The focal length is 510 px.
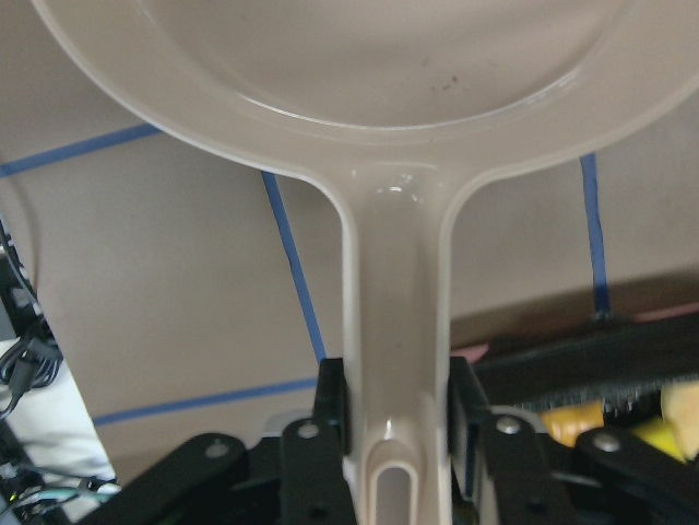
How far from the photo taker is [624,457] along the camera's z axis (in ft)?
0.324

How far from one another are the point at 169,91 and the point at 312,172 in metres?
0.053

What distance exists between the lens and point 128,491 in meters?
0.091

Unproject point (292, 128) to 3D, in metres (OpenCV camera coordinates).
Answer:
(-0.022, -0.045, 0.173)

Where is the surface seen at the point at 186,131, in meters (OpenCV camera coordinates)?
(-0.048, -0.036, 0.141)

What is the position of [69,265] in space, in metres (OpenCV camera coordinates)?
(-0.251, 0.003, 0.443)

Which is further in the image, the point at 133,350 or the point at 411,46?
the point at 133,350

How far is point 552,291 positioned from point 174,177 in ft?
1.048

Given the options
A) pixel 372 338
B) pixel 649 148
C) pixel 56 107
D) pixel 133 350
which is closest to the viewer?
pixel 372 338

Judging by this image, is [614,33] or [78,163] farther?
[78,163]

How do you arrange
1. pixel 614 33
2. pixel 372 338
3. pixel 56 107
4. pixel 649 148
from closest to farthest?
pixel 372 338 → pixel 614 33 → pixel 649 148 → pixel 56 107

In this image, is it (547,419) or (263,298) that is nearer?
(547,419)

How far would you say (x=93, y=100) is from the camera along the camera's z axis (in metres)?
0.399

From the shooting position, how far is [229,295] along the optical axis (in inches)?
17.29

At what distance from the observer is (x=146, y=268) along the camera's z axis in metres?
0.438

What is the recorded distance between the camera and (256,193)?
0.411 metres

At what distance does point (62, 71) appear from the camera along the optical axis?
394mm

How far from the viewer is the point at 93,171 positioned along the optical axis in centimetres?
41.6

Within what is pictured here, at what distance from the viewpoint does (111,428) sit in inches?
19.32

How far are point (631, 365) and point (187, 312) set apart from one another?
1.184ft

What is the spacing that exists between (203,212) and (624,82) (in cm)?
33.6

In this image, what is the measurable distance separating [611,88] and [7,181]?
45.7 cm

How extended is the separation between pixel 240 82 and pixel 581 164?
0.954ft
